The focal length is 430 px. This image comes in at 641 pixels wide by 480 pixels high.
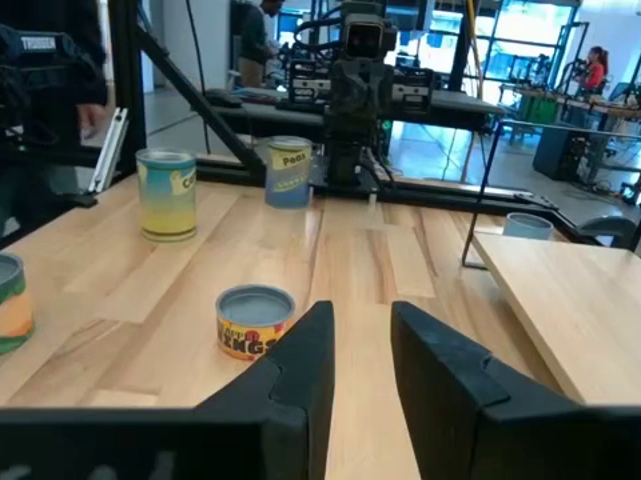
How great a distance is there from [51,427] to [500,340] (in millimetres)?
419

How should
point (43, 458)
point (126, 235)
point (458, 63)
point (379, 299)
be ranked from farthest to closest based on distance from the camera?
point (458, 63), point (126, 235), point (379, 299), point (43, 458)

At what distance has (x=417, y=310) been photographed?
0.10 m

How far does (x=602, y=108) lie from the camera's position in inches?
167.49

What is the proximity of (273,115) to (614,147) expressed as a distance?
4.61 metres

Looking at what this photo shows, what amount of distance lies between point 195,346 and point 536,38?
504.4 centimetres

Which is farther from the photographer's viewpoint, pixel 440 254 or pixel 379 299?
pixel 440 254

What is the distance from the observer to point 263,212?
642mm

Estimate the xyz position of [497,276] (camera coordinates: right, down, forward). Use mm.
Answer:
(179, 37, 438)

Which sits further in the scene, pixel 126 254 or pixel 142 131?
pixel 142 131

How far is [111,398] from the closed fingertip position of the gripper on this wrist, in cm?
25.9

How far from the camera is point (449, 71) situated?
4.917 ft

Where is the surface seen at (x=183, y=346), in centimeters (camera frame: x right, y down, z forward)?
(-11.1, 8.6, 35.3)

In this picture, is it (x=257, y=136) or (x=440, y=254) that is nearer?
(x=440, y=254)

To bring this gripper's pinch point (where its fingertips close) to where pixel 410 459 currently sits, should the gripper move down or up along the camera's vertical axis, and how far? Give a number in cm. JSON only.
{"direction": "down", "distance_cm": 12.1}

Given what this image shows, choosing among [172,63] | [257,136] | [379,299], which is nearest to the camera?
[379,299]

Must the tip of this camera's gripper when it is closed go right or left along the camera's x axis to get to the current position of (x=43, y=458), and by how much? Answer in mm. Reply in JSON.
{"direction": "left", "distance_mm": 35}

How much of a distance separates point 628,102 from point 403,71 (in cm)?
479.5

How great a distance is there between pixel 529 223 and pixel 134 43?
2.165 feet

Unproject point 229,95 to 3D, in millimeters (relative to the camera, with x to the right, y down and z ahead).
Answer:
(-237, -376, 1136)

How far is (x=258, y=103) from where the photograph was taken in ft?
3.96

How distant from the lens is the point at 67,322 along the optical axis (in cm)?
36.6

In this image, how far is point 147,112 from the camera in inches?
32.67

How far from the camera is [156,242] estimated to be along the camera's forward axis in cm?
52.0

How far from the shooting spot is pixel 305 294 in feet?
1.46

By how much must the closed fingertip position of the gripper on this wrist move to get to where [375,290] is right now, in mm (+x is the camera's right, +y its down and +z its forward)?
(47, 34, 357)

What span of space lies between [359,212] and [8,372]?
488 millimetres
